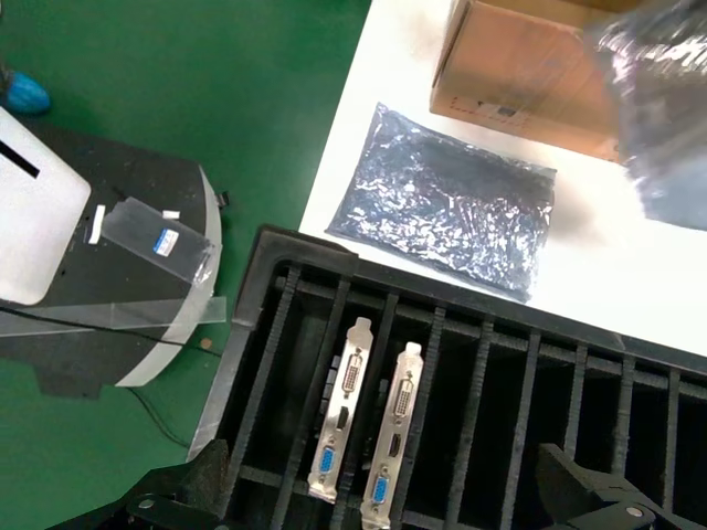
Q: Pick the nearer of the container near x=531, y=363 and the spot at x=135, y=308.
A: The container near x=531, y=363.
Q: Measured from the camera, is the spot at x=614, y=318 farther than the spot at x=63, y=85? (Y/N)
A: N.
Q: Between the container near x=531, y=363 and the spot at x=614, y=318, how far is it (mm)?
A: 207 mm.
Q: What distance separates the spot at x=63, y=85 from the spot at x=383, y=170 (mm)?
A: 1268 mm.
